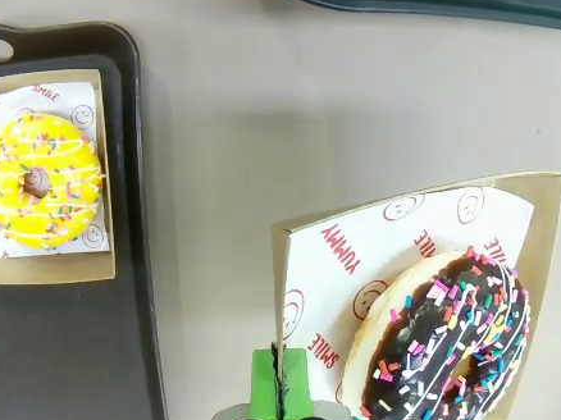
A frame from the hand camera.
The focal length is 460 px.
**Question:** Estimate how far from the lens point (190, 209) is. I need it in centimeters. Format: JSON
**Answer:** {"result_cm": 34.3}

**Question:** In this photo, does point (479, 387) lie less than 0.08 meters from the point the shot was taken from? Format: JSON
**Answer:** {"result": false}

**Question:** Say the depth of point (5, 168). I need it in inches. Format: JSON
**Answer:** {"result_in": 11.0}

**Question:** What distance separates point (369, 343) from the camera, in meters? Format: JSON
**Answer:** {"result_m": 0.160}

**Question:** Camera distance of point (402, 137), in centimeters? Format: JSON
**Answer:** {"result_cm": 35.1}

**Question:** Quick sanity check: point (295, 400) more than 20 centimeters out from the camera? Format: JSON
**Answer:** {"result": false}

